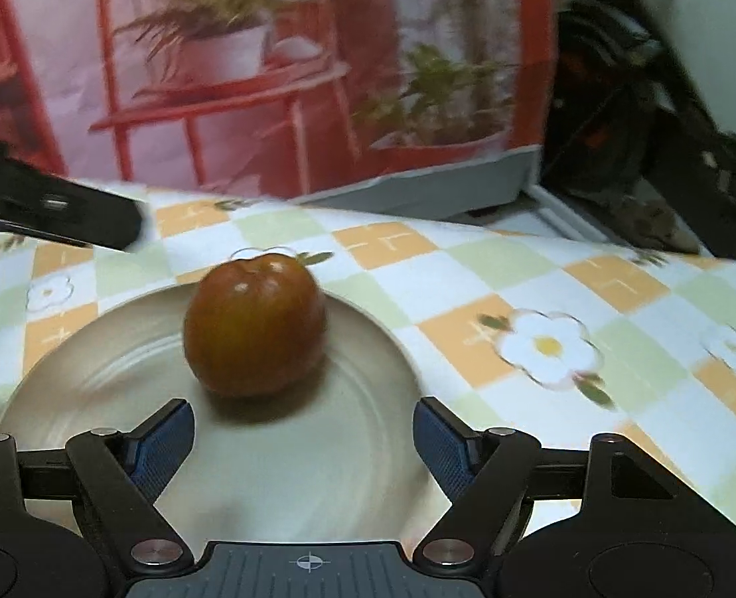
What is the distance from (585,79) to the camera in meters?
1.00

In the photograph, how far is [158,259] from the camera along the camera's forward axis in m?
0.32

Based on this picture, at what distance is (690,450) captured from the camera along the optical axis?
0.19 m

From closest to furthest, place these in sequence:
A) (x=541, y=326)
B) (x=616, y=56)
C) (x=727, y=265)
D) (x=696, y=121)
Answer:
(x=541, y=326) → (x=727, y=265) → (x=696, y=121) → (x=616, y=56)

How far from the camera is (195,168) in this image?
0.82m

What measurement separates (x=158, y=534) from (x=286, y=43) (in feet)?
2.77

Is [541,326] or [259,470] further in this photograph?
[541,326]

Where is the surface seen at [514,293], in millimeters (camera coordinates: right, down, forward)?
(86, -3, 283)

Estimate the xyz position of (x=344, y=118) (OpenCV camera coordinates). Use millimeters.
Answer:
(-40, -338, 889)

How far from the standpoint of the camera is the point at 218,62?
72.7cm

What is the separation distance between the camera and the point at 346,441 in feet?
0.67

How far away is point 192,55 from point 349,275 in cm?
61.2

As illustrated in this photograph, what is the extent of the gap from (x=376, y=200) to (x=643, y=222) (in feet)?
2.32

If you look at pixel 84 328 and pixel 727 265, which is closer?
pixel 84 328

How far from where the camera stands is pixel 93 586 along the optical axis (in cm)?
4.5

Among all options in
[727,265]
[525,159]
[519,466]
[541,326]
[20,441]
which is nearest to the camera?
[519,466]

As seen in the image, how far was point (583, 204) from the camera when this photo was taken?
1.18 m

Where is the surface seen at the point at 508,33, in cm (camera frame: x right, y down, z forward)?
(31.0, -54.8, 90.6)

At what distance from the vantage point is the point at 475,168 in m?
1.10

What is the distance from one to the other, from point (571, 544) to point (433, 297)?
0.750 feet

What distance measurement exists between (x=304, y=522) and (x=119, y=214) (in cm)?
13.2

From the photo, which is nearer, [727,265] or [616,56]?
[727,265]

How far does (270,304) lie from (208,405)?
0.06 meters
